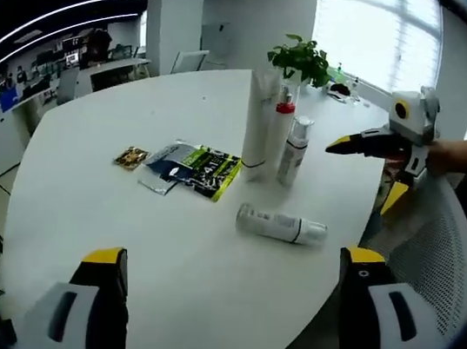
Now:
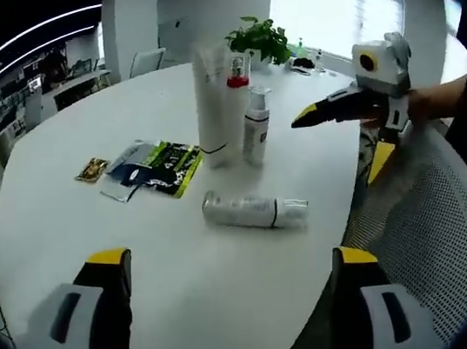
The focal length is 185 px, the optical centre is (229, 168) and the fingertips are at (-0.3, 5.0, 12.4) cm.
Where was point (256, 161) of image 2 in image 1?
[287, 181]
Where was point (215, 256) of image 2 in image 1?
[240, 260]
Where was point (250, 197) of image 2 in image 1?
[280, 213]
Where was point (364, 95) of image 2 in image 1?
[393, 138]
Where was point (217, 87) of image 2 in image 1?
[268, 111]
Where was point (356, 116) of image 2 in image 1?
[382, 155]
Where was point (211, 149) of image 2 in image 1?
[251, 164]
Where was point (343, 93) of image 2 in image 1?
[376, 132]
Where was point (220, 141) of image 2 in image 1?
[260, 159]
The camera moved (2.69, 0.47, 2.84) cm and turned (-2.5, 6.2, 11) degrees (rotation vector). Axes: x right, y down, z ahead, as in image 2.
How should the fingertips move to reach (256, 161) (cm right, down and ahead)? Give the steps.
In image 1: (287, 181)
Lens distortion: too large to triangulate
Depth ≈ 28.9 cm
Right of the camera = (x - centre x) × depth / focal length = (256 - 229) × 28.9 / 185 = 4.2 cm
Down from the camera = (y - centre y) × depth / focal length = (161 - 168) × 28.9 / 185 = -1.1 cm
Offset = (right, down, depth) - fingertips = (4.2, -1.1, 28.9) - (-0.3, 5.0, 12.4) = (4.5, -6.1, 16.5) cm
Between the fingers? no
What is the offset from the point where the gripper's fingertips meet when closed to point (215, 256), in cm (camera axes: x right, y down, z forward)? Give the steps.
In image 1: (240, 260)
Lens distortion: too large to triangulate
Depth ≈ 18.4 cm
Right of the camera ≈ -1.6 cm
Down from the camera ≈ 9.6 cm
Offset = (right, down, depth) - fingertips = (-1.6, 9.6, 18.4) - (-0.3, 5.0, 12.4) = (-1.3, 4.6, 6.0) cm
Between the fingers? no
